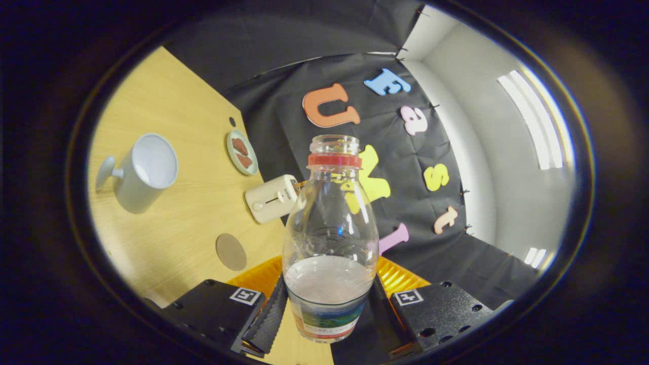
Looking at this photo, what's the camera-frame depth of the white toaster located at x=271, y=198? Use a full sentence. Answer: Measured from the camera, the white toaster located at x=271, y=198 is 0.473 meters away.
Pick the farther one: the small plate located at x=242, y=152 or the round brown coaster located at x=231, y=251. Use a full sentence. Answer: Of the small plate located at x=242, y=152 and the round brown coaster located at x=231, y=251, the one with the larger depth is the small plate.
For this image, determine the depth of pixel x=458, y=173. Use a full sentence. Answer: From where the picture was taken, pixel x=458, y=173 is about 1.095 meters away.
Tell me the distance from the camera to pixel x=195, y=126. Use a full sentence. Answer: In this image, the depth of pixel x=195, y=126 is roughly 0.337 meters.
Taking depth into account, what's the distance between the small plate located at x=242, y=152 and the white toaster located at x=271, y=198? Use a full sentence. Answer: The white toaster located at x=271, y=198 lies at a distance from the small plate located at x=242, y=152 of about 0.303 meters.
